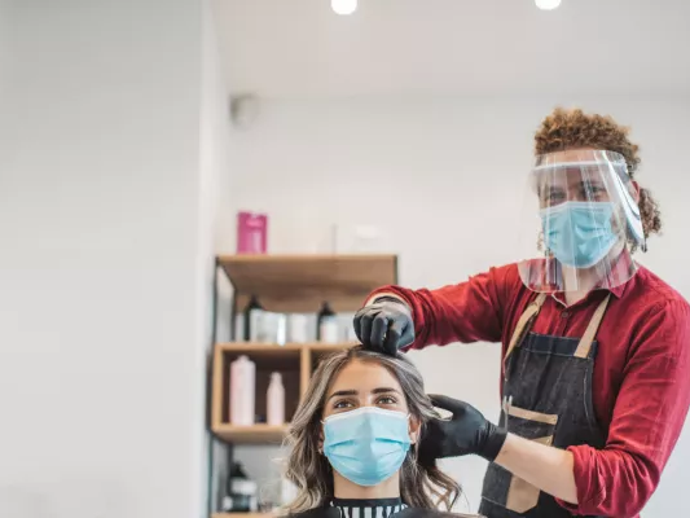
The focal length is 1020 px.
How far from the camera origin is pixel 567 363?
7.35 ft

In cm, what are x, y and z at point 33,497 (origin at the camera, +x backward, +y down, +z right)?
(-347, 82, -107)

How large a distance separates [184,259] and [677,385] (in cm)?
207

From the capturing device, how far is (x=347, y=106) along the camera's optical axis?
4746 millimetres

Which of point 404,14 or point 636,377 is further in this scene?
point 404,14

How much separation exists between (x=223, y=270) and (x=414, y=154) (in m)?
1.10

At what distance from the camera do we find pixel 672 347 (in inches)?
82.4

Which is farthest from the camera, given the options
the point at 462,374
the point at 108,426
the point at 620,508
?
the point at 462,374

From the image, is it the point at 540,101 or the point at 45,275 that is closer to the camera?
the point at 45,275

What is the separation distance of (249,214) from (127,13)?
921mm

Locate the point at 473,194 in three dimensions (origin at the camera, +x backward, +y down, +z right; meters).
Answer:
(-4.62, -0.29, 0.58)

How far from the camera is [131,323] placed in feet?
11.9

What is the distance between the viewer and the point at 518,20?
4065 millimetres

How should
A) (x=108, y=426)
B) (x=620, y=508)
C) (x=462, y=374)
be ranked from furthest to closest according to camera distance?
(x=462, y=374) > (x=108, y=426) > (x=620, y=508)

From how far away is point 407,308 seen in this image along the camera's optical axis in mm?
2277

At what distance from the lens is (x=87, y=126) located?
149 inches

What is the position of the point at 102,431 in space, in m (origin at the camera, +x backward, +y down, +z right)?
(-3.54, 0.60, -0.84)

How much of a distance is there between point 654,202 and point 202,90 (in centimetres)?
201

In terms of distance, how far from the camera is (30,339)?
3606 millimetres

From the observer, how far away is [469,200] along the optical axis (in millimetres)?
4616

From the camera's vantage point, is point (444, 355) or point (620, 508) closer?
point (620, 508)

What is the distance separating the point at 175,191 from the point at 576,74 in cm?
192

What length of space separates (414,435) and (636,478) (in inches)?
18.2
